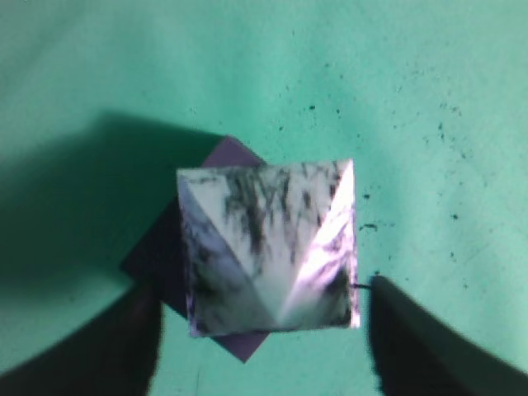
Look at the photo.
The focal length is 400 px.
Report the depth value at the pyramid at (269, 247). -> 12.1 centimeters
How broad is the pyramid at (269, 247)? -> 5.3 centimeters
